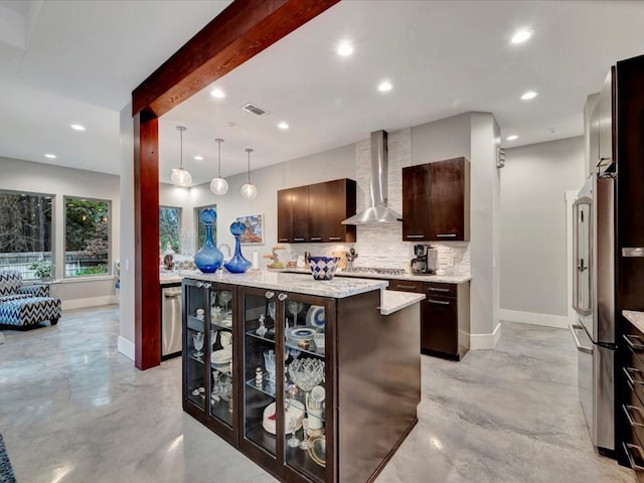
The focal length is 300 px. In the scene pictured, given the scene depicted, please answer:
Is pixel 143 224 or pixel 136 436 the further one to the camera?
pixel 143 224

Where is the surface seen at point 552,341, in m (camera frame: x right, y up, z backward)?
(3.11, -1.35, -4.00)

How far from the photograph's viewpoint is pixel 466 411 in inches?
93.6

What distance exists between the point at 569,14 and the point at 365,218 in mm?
2795

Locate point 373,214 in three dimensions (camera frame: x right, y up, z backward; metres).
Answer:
(0.75, 0.39, -4.29)

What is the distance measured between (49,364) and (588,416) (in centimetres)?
510

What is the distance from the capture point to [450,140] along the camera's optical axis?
13.1ft

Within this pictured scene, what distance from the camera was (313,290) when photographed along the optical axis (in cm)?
150

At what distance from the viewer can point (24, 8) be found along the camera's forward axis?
2389 mm

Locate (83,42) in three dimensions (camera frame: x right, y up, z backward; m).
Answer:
(-1.94, 1.61, -2.40)

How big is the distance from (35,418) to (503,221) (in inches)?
248

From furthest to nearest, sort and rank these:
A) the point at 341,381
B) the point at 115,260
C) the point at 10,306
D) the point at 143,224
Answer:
the point at 115,260 > the point at 10,306 > the point at 143,224 > the point at 341,381

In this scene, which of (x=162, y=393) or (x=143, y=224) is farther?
(x=143, y=224)

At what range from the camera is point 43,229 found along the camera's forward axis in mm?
6207

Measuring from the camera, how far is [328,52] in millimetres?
2559

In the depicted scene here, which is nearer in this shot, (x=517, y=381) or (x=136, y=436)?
(x=136, y=436)

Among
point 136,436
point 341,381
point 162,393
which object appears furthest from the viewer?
point 162,393

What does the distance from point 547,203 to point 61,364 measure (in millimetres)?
7006

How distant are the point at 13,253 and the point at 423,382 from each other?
7.77 m

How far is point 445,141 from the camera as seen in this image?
4031 mm

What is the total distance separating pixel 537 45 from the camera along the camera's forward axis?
250cm

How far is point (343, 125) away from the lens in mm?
4223

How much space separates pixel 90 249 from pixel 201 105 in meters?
5.33
